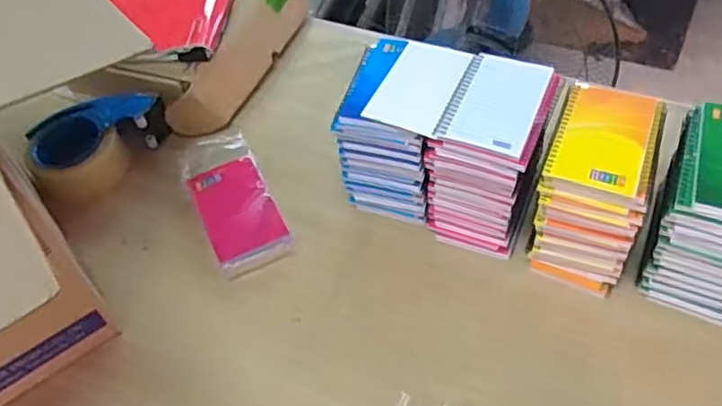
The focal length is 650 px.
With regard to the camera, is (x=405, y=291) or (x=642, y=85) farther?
(x=642, y=85)

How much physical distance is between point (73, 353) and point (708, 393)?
0.628 meters

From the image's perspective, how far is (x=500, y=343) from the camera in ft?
2.165

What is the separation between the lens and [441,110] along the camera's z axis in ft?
2.192

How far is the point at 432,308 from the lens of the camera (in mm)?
675

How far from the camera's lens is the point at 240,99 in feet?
3.025

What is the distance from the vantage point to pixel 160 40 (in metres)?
0.905

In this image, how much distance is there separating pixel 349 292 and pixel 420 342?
0.309 ft

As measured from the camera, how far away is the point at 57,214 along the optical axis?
0.847 meters

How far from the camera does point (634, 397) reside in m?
0.625

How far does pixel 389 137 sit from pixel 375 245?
0.418 ft

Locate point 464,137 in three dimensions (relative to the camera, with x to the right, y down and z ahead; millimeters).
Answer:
(103, -65, 638)

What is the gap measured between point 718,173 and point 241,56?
0.649m

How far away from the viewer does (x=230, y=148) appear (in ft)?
2.811

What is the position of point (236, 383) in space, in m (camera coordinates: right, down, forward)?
(-0.120, 0.174, 0.655)

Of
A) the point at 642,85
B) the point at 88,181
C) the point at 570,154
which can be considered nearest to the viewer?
the point at 570,154

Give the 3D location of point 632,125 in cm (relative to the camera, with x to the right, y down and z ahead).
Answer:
(26.6, -7.5, 61.6)

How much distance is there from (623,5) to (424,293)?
206.8 cm

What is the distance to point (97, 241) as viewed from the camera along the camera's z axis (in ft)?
2.657

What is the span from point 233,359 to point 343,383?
11.7cm

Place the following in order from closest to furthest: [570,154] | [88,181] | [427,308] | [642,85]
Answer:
[570,154]
[427,308]
[88,181]
[642,85]

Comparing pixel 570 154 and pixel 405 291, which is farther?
pixel 405 291

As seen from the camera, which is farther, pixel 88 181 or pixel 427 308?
pixel 88 181
